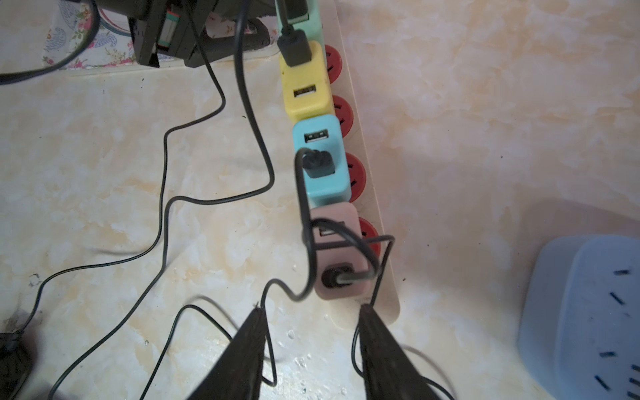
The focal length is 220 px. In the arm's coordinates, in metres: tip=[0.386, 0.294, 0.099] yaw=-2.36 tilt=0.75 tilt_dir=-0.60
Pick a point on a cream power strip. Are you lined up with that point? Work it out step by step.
Cream power strip: at (389, 304)
Spot straight below the gripper: (327, 298)
Error right in the image ≈ 0.040 m
Error up in the image ≈ -0.003 m
Image right, in the arm's axes = (cos(yaw), sin(yaw)) = (cos(-2.36), sin(-2.36)) = (-0.710, -0.704)
Image up, in the arm's axes = (-sin(yaw), cos(yaw)) = (0.704, -0.710)
Move = error right · image right + error up · image up = 0.040 · (-0.710, -0.704) + (-0.003) · (0.704, -0.710) = (-0.031, -0.026) m
Target = tip + move = (0.386, 0.294) + (-0.031, -0.026) = (0.355, 0.268) m
Length of the move = √((-0.031)² + (-0.026)²) = 0.040 m
Lined up (within 0.02 m)? 0.040 ≥ 0.02, so no
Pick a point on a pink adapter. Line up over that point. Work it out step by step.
Pink adapter: at (338, 253)
Spot straight below the gripper: (327, 298)
Error right in the image ≈ 0.012 m
Error up in the image ≈ 0.026 m
Image right, in the arm's axes = (cos(yaw), sin(yaw)) = (cos(-2.36), sin(-2.36)) = (-0.710, -0.704)
Image up, in the arm's axes = (-sin(yaw), cos(yaw)) = (0.704, -0.710)
Move = error right · image right + error up · image up = 0.012 · (-0.710, -0.704) + 0.026 · (0.704, -0.710) = (0.010, -0.027) m
Target = tip + move = (0.386, 0.294) + (0.010, -0.027) = (0.396, 0.267) m
Length of the move = √(0.010² + (-0.027)²) = 0.029 m
Lined up before the move (within 0.02 m)? 0.029 ≥ 0.02, so no
